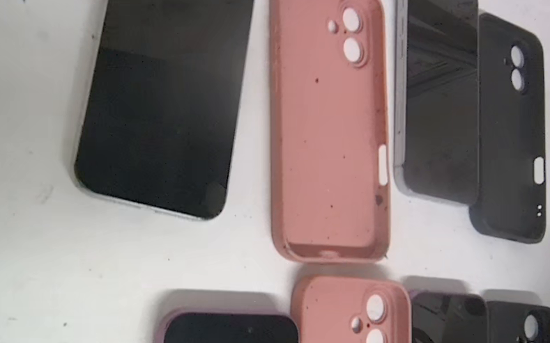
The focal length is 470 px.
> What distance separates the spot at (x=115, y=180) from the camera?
Roughly 19.0 cm from the viewpoint.
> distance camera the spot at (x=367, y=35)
Maybe 29.7 cm.
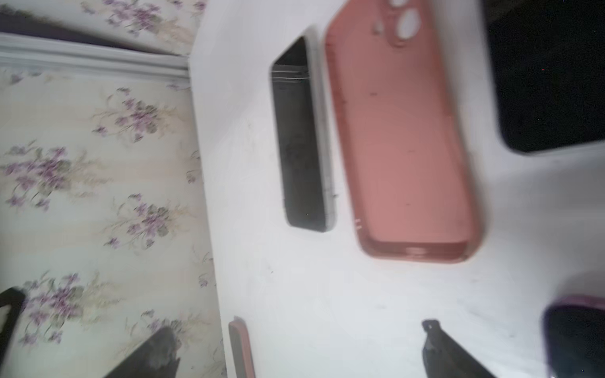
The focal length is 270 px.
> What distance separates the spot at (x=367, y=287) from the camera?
Roughly 19.1 cm from the viewpoint.
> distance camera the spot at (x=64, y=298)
Maybe 49.4 cm.
